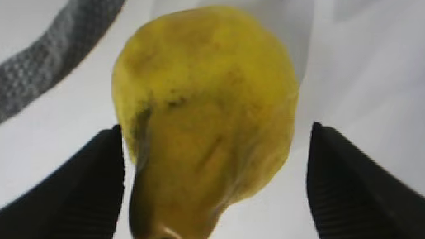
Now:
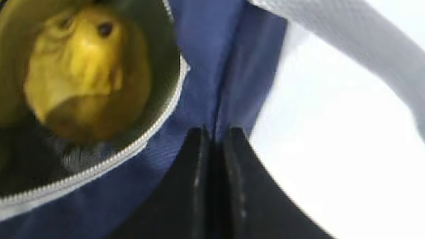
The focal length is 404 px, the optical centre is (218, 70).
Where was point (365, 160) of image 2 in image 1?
out of view
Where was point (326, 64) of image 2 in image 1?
out of view
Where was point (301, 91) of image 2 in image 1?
out of view
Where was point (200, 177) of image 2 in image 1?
on the gripper
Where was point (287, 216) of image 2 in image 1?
on the gripper
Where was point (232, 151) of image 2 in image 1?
on the gripper
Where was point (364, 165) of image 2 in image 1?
out of view
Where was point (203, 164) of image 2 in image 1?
on the gripper
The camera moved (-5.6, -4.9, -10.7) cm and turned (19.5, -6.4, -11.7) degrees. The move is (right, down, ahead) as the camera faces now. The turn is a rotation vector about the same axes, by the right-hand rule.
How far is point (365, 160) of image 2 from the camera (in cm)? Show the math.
In image 1: out of view, so can't triangulate
Estimated depth: about 28.2 cm
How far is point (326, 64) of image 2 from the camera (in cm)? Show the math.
In image 1: out of view, so can't triangulate
Estimated depth: about 29.8 cm
